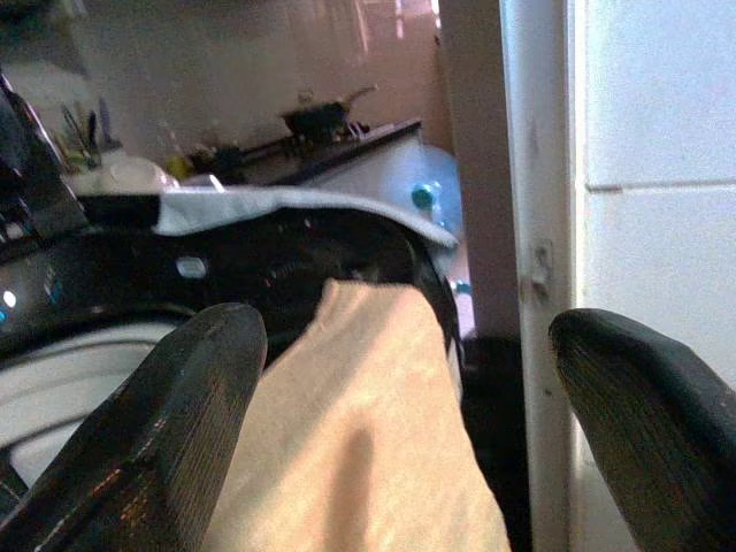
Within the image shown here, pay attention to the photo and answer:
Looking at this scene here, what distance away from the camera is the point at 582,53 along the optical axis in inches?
11.97

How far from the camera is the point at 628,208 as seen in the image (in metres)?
0.336

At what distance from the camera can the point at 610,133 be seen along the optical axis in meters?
0.319

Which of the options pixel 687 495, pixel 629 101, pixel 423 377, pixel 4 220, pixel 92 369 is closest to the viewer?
pixel 687 495

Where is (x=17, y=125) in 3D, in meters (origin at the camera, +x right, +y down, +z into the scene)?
(-0.330, -0.142, 0.431)

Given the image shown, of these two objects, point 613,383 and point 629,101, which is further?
point 629,101

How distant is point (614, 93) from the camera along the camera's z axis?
30.8cm

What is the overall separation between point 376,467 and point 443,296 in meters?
0.147

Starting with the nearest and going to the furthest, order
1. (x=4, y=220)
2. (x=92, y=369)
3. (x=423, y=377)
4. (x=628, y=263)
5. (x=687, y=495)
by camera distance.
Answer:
(x=687, y=495), (x=423, y=377), (x=628, y=263), (x=4, y=220), (x=92, y=369)

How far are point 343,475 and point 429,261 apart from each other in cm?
17.0

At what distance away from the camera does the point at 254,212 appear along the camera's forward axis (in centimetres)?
36.8

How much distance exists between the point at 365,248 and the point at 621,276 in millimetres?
202

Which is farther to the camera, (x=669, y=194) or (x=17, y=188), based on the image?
(x=17, y=188)

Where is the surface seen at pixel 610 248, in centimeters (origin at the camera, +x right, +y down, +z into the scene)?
(18.0, -2.2, 35.5)

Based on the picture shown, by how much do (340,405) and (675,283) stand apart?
28.2 centimetres

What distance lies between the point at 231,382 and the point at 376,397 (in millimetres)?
146

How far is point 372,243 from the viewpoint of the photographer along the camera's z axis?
321 millimetres

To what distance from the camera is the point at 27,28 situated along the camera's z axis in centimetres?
105.8

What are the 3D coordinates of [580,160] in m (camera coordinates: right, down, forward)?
(0.149, -0.085, 0.334)

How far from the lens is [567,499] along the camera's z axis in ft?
1.584

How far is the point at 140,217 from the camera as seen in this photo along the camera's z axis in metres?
0.442

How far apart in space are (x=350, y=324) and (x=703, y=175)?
0.253m
